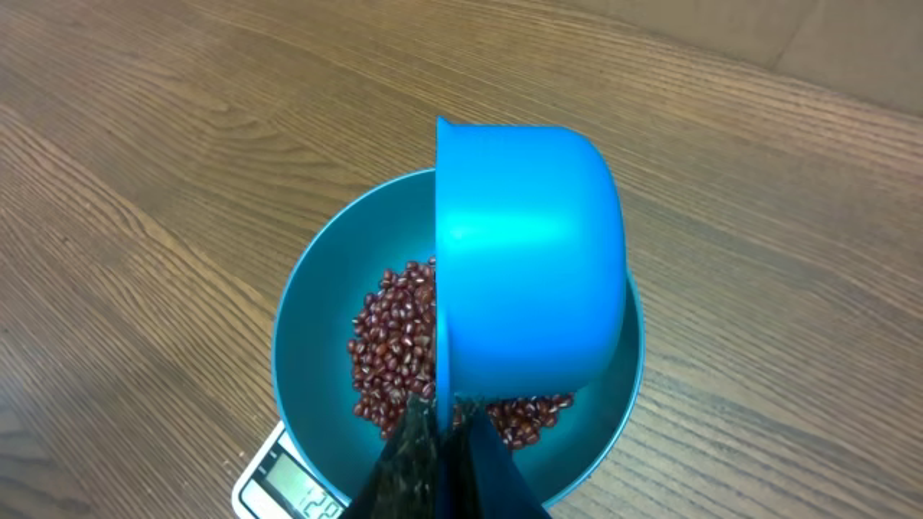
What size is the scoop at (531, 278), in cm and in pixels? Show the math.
Physical size ≈ 7.1 cm
Edges: (531, 127), (531, 395)
Size in pixels = 395 - 127 = 268 px
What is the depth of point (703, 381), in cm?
28.0
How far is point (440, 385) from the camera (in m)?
0.098
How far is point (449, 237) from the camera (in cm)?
10.6
